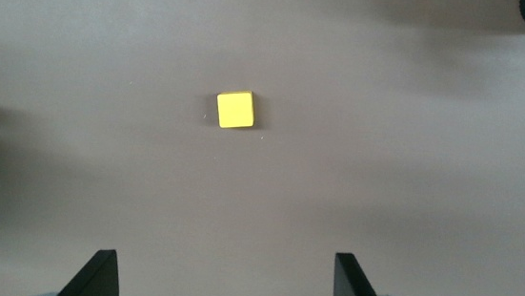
Ignoring left-right and up-down, how far ahead of the fingers along the tool axis is the block? Round it.
roughly 39 centimeters
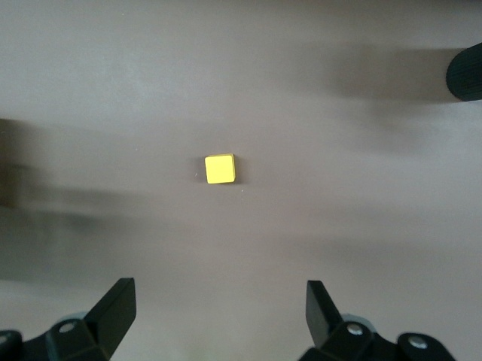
Ignoring left-right and up-down, how far ahead of the fingers along the tool axis is the yellow block @ column 219, row 168? Round it.
roughly 38 centimeters
